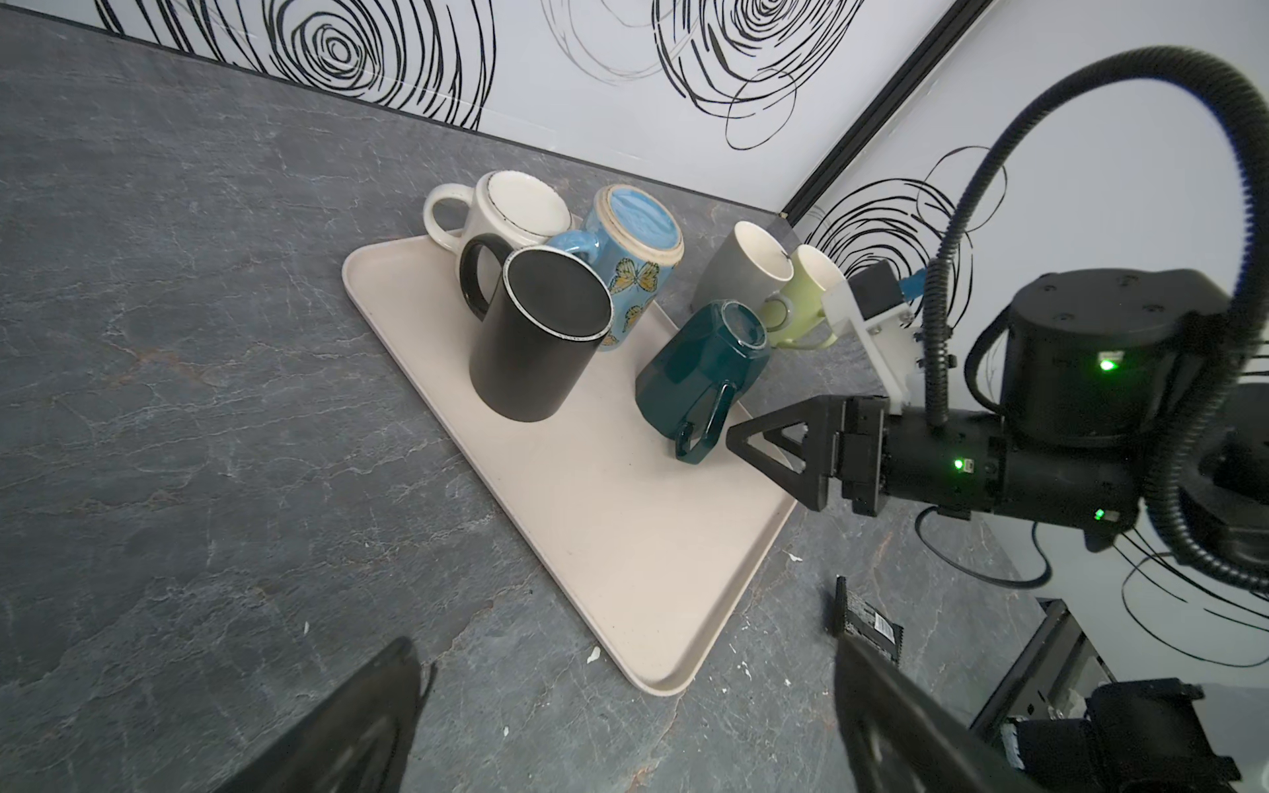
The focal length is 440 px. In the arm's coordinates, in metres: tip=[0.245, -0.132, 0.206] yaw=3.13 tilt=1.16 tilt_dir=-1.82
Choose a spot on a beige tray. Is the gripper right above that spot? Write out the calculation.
Beige tray: pixel (650, 532)
Spot straight below the gripper: (449, 721)
Gap right in the image ≈ 0.127 m
Gap up in the image ≈ 0.118 m
Image right, in the arm's axes = (cos(yaw), sin(yaw)) = (cos(3.13), sin(3.13)) = (-1.000, 0.012)
Image up, in the arm's axes = (-sin(yaw), cos(yaw)) = (-0.012, -1.000)
Move = gap right × image right + gap up × image up = 0.127 × (-1.000, 0.012) + 0.118 × (-0.012, -1.000) = (-0.128, -0.116) m
Goal = tip + move = (0.245, -0.132) + (-0.128, -0.116) = (0.117, -0.248) m
Length of the move = √((-0.128)² + (-0.116)²) = 0.173 m
Lined up (within 0.02 m)? 0.173 ≥ 0.02, so no
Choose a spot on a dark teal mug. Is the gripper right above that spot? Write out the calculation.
Dark teal mug: pixel (711, 361)
Spot straight below the gripper: (449, 721)
Gap right in the image ≈ 0.136 m
Gap up in the image ≈ 0.221 m
Image right, in the arm's axes = (cos(yaw), sin(yaw)) = (cos(3.13), sin(3.13)) = (-1.000, 0.012)
Image up, in the arm's axes = (-sin(yaw), cos(yaw)) = (-0.012, -1.000)
Move = gap right × image right + gap up × image up = 0.136 × (-1.000, 0.012) + 0.221 × (-0.012, -1.000) = (-0.139, -0.219) m
Goal = tip + move = (0.245, -0.132) + (-0.139, -0.219) = (0.106, -0.351) m
Length of the move = √((-0.139)² + (-0.219)²) = 0.259 m
Lined up (within 0.02 m)? 0.259 ≥ 0.02, so no
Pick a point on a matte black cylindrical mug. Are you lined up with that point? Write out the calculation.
Matte black cylindrical mug: pixel (548, 309)
Spot straight below the gripper: (449, 721)
Gap right in the image ≈ 0.000 m
Gap up in the image ≈ 0.200 m
Image right, in the arm's axes = (cos(yaw), sin(yaw)) = (cos(3.13), sin(3.13)) = (-1.000, 0.012)
Image up, in the arm's axes = (-sin(yaw), cos(yaw)) = (-0.012, -1.000)
Move = gap right × image right + gap up × image up = 0.000 × (-1.000, 0.012) + 0.200 × (-0.012, -1.000) = (-0.002, -0.200) m
Goal = tip + move = (0.245, -0.132) + (-0.002, -0.200) = (0.243, -0.332) m
Length of the move = √((-0.002)² + (-0.200)²) = 0.200 m
Lined up (within 0.02 m)? 0.200 ≥ 0.02, so no
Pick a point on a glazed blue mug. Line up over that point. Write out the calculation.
Glazed blue mug: pixel (628, 240)
Spot straight below the gripper: (449, 721)
Gap right in the image ≈ 0.049 m
Gap up in the image ≈ 0.280 m
Image right, in the arm's axes = (cos(yaw), sin(yaw)) = (cos(3.13), sin(3.13)) = (-1.000, 0.012)
Image up, in the arm's axes = (-sin(yaw), cos(yaw)) = (-0.012, -1.000)
Move = gap right × image right + gap up × image up = 0.049 × (-1.000, 0.012) + 0.280 × (-0.012, -1.000) = (-0.052, -0.279) m
Goal = tip + move = (0.245, -0.132) + (-0.052, -0.279) = (0.193, -0.411) m
Length of the move = √((-0.052)² + (-0.279)²) = 0.284 m
Lined up to begin with (within 0.02 m)? 0.284 ≥ 0.02, so no
